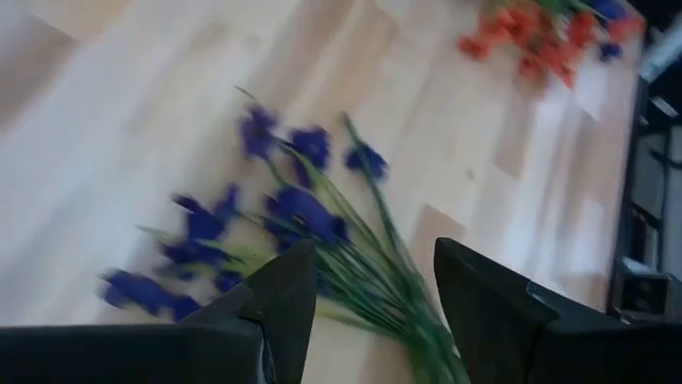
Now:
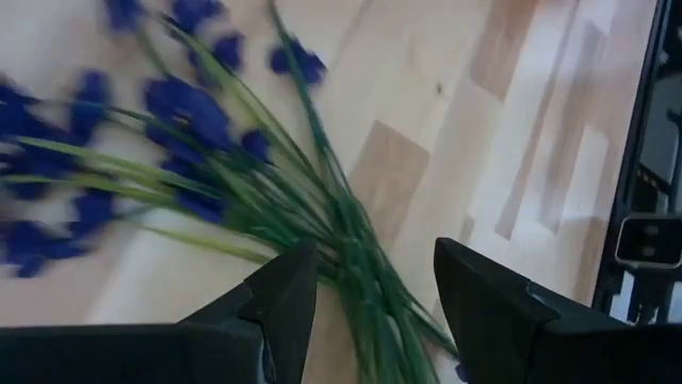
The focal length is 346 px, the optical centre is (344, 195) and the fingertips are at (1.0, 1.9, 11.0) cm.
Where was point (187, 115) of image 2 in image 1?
[301, 215]
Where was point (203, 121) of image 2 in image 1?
[310, 217]
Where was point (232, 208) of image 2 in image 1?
[329, 282]
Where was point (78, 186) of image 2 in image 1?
[219, 269]
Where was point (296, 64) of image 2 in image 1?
[366, 162]
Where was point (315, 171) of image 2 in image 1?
[382, 246]
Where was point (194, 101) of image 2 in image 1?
[301, 202]
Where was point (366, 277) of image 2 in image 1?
[428, 336]
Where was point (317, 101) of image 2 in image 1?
[381, 191]
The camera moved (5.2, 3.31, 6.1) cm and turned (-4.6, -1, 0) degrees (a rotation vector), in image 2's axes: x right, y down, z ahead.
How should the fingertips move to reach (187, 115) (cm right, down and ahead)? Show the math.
Match in image 1: (301, 215)
Lens distortion: small
Corrected for the turn = (301, 215) rotated by (4.6, 1, 0) degrees = (307, 187)
Disparity in x = 307 − 187 = 120 px
Pixels from centre = 307 − 344 = -37 px
Depth = (focal length × move right − pixels from centre × move ahead) / disparity = (346 × 5.2 − (-37) × 6.1) / 120 = (1799.2 − (-225.7)) / 120 = 2024.9 / 120 = 16.9 cm
Right of the camera = (x − centre x) × depth / focal length = (187 − 344) × 16.9 / 346 = -7.7 cm
Down from the camera = (y − centre y) × depth / focal length = (115 − 195) × 16.9 / 346 = -3.9 cm
From the fingertips = (right, down, depth) − fingertips = (-7.7, -3.9, 16.9) − (1.0, 1.9, 11.0) = (-8.7, -5.8, 5.9) cm
Between the fingers? no
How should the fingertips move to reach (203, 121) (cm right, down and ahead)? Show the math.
Match in image 1: (310, 217)
Lens distortion: small
Corrected for the turn = (310, 217) rotated by (4.6, 1, 0) degrees = (316, 189)
Disparity in x = 316 − 203 = 113 px
Pixels from centre = 316 − 344 = -28 px
Depth = (focal length × move right − pixels from centre × move ahead) / disparity = (346 × 5.2 − (-28) × 6.1) / 113 = (1799.2 − (-170.8)) / 113 = 1970 / 113 = 17.4 cm
Right of the camera = (x − centre x) × depth / focal length = (203 − 344) × 17.4 / 346 = -7.1 cm
Down from the camera = (y − centre y) × depth / focal length = (121 − 195) × 17.4 / 346 = -3.7 cm
From the fingertips = (right, down, depth) − fingertips = (-7.1, -3.7, 17.4) − (1.0, 1.9, 11.0) = (-8.1, -5.6, 6.4) cm
Between the fingers? no
